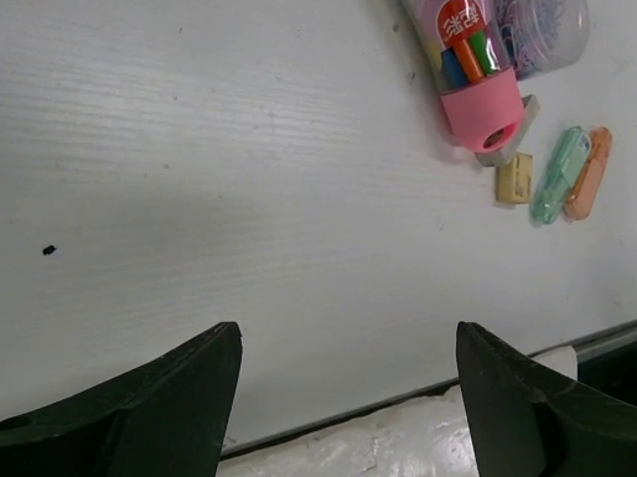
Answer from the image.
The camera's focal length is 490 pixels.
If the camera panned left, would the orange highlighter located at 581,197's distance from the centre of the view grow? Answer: yes
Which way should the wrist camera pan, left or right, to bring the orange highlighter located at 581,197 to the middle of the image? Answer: right
